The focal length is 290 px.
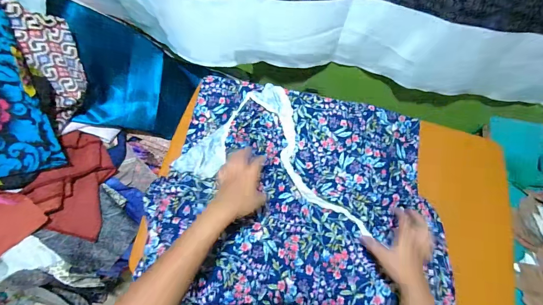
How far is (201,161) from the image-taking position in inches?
24.18

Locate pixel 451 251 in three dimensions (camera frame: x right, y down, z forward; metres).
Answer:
(0.416, 0.229, 0.672)

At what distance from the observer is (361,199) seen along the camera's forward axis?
0.595 metres

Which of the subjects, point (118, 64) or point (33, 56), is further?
point (118, 64)

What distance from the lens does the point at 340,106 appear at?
0.699 metres

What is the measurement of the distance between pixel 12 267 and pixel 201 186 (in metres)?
0.533

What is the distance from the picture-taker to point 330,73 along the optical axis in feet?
3.236

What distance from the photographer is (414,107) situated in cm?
102.6

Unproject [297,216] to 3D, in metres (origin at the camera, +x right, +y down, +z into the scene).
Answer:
(0.053, 0.130, 0.591)

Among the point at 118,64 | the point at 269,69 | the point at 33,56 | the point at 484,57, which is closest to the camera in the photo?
the point at 33,56

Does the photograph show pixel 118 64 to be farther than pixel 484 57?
Yes

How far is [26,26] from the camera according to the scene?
58.3cm

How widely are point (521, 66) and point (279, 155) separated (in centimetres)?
66.4

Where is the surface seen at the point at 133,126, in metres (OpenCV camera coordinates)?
(-0.365, -0.068, 0.768)

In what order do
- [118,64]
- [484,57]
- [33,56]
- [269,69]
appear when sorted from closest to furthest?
[33,56] → [484,57] → [118,64] → [269,69]

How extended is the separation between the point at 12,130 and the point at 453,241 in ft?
3.304

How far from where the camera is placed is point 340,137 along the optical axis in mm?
668

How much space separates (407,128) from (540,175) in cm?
40.0

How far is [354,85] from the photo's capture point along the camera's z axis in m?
1.022

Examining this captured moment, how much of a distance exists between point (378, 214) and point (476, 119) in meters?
0.618

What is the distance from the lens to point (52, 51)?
0.608 meters

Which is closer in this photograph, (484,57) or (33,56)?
(33,56)

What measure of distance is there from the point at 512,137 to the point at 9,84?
121.9 centimetres
